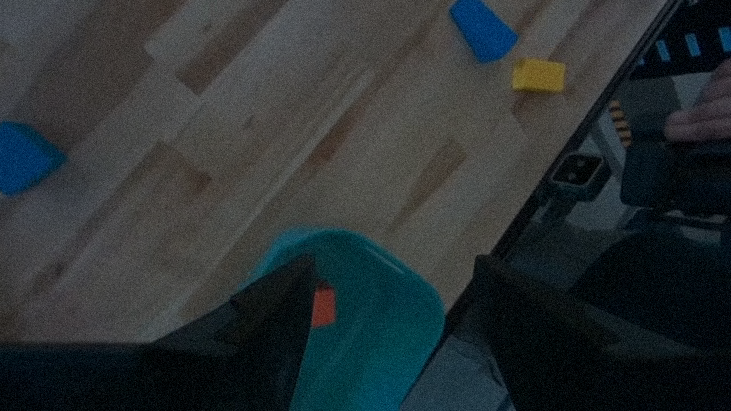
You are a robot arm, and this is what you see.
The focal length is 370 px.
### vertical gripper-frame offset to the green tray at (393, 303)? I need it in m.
down: 0.141 m

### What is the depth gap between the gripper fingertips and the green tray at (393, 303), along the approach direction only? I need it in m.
0.193 m

